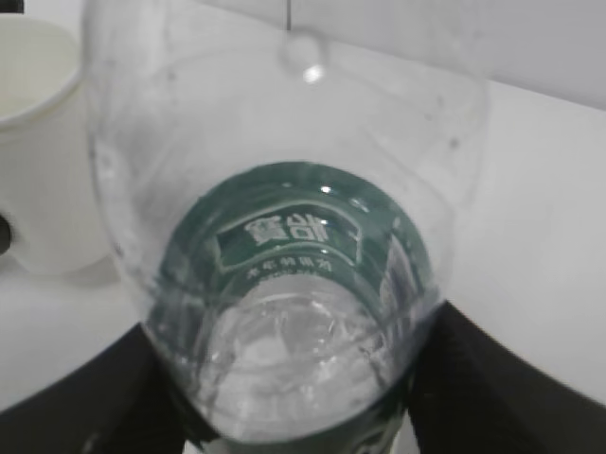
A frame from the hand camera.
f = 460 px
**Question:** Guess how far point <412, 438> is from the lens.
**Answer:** Around 0.165 m

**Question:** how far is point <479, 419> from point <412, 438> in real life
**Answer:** Around 0.109 m

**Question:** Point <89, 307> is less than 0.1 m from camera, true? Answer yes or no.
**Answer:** No

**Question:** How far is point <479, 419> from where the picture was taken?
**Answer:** Around 0.069 m

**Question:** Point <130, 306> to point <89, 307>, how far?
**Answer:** Around 0.019 m

